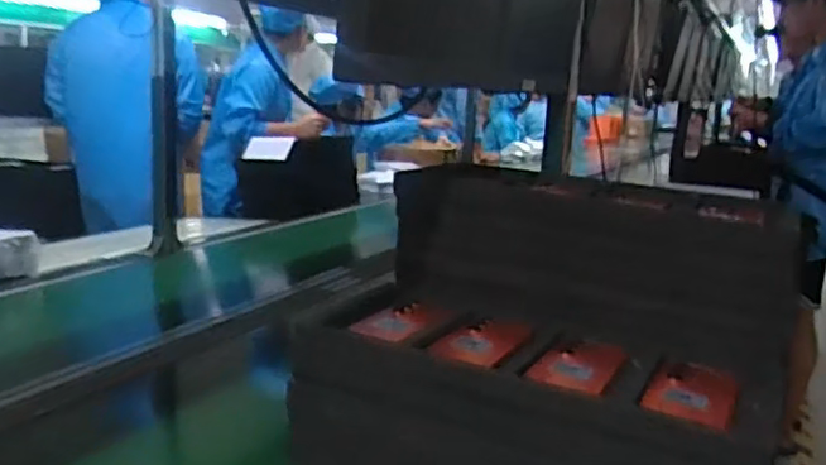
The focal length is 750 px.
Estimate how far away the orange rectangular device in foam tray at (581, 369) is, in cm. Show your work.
Edge pixels: (525, 376), (625, 355)
Physical size ~ 11.3 cm
Size in the image = sqrt((625 - 525)**2 + (376 - 355)**2) = 102 px
Distance = focal length * physical size / size in the image = 750 * 11.3 / 102 = 83.1 cm
